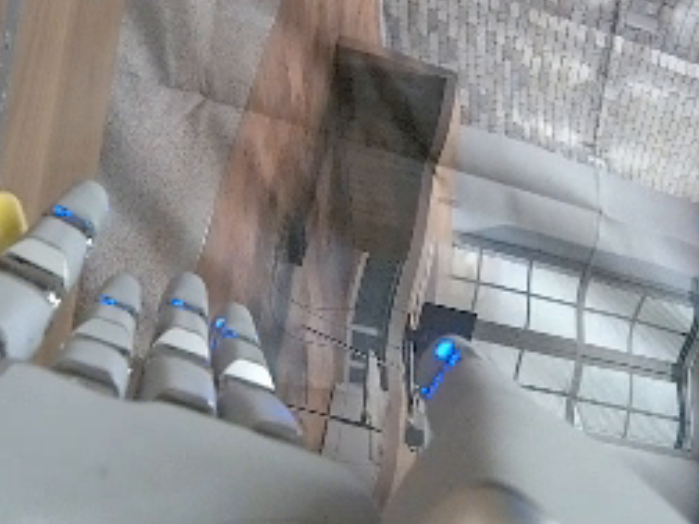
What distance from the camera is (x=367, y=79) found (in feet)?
1.882

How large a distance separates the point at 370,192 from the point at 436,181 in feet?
0.221

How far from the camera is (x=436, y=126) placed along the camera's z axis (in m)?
0.592

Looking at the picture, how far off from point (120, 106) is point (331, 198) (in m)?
0.202

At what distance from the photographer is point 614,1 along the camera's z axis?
0.650 m

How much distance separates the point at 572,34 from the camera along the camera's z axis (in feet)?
2.093

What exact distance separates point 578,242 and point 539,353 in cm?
10.9

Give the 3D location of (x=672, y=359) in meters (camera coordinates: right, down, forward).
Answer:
(0.332, 0.093, 0.673)

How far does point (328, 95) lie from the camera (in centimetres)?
56.7

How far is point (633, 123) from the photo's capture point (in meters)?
0.659

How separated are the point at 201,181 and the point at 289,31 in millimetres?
151

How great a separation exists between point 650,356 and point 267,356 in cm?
40.4

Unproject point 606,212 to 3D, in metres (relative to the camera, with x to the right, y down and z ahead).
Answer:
(0.253, -0.047, 0.640)

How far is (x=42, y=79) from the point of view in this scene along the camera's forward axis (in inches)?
12.10

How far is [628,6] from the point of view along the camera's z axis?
2.148 ft

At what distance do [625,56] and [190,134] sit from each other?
44.9cm

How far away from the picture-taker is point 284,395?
1.767 feet

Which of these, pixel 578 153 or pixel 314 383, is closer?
pixel 314 383

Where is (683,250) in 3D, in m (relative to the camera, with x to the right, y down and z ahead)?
(0.341, -0.011, 0.667)
